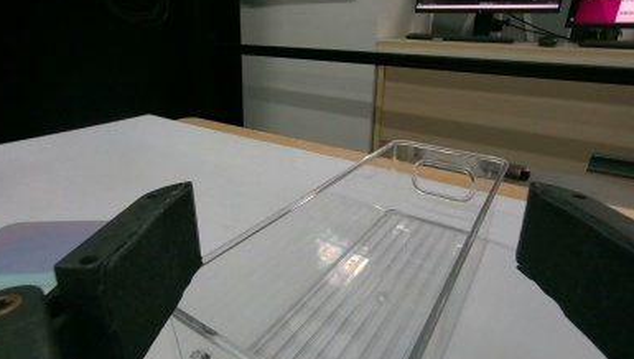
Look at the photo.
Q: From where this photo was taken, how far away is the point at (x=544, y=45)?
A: 120 centimetres
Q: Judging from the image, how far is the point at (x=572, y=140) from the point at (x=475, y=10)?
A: 73 centimetres
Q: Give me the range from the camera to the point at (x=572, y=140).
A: 119 centimetres
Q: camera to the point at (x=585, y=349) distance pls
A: 20 centimetres
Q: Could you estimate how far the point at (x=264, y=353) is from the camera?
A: 20 centimetres
